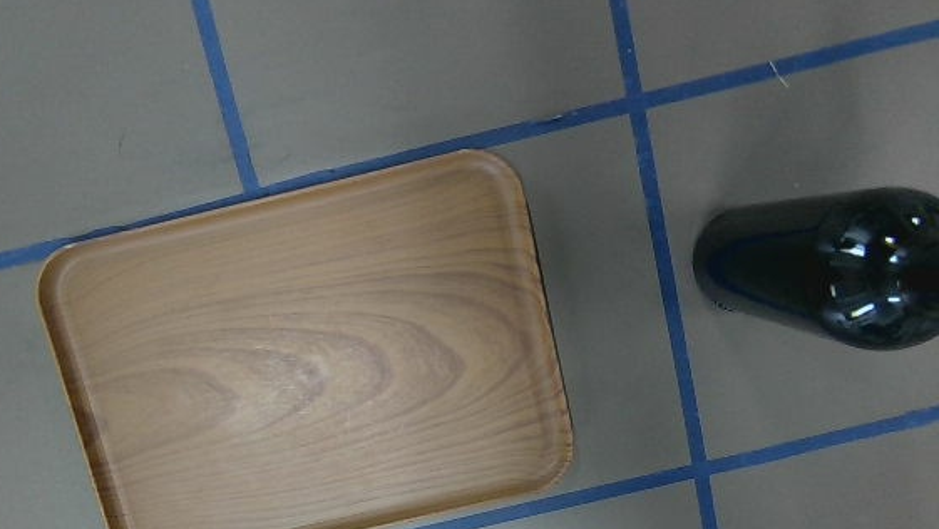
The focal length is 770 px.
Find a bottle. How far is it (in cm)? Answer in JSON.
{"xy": [836, 267], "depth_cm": 34.4}
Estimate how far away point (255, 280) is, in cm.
48.7
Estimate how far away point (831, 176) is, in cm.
48.1
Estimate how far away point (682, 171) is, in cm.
47.9
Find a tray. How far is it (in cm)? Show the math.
Location: (320, 360)
Endpoints: (76, 421), (547, 309)
Apparent span = sqrt((547 - 76)^2 + (421 - 309)^2) = 484 px
Physical span: about 31.1 cm
Depth = focal length * physical span / apparent span = 770 * 31.1 / 484 = 49.5 cm
